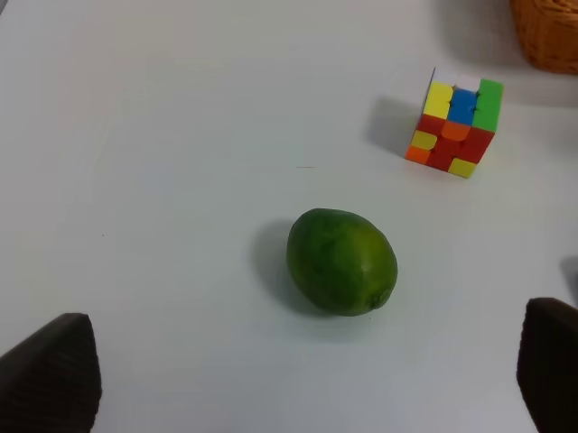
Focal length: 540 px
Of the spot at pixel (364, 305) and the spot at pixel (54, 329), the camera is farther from the spot at pixel (364, 305).
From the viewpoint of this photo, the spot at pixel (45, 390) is 99 mm away.
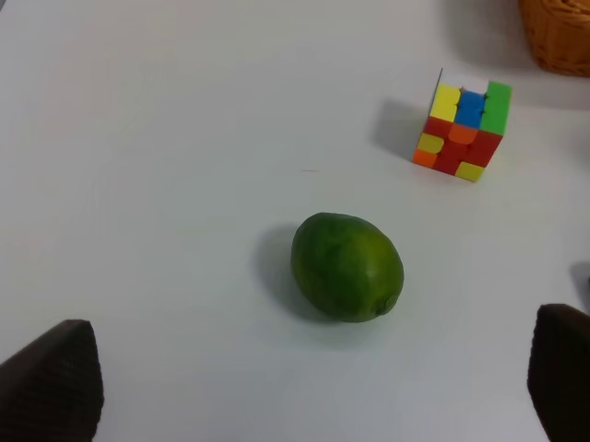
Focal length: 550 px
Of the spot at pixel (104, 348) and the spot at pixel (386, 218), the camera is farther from the spot at pixel (386, 218).
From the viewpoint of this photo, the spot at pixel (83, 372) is 113 mm away.
